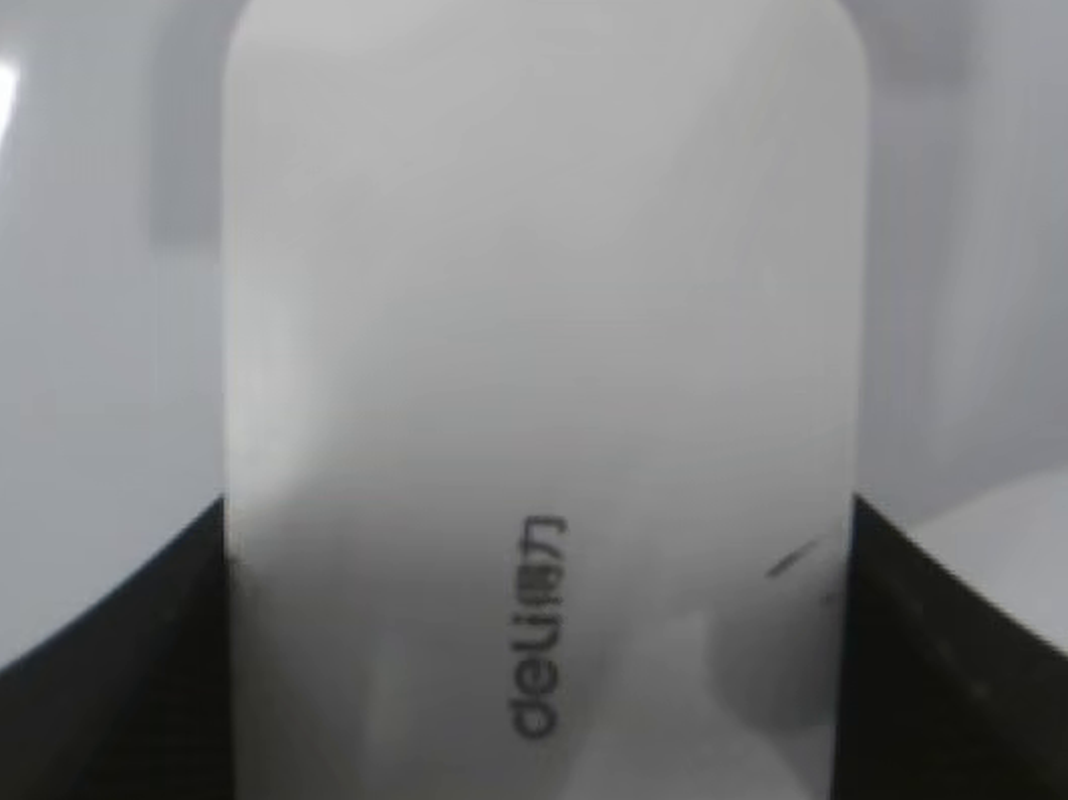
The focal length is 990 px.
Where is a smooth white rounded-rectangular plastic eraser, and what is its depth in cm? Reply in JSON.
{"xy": [545, 371], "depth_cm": 9.7}
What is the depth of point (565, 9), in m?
0.095
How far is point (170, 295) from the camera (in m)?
0.131
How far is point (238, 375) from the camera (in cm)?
9.8
